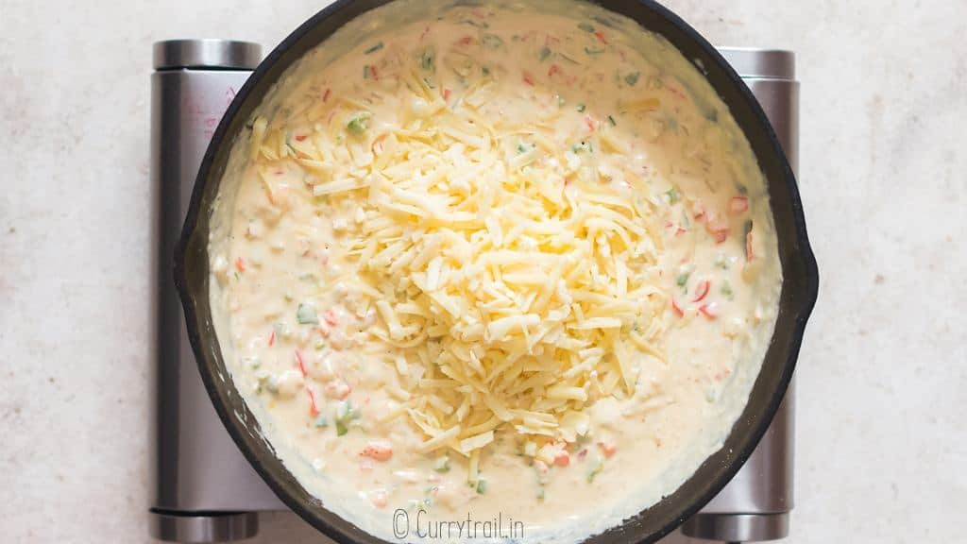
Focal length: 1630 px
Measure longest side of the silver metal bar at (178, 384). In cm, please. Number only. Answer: 22.4
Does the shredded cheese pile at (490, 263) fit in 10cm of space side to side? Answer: No
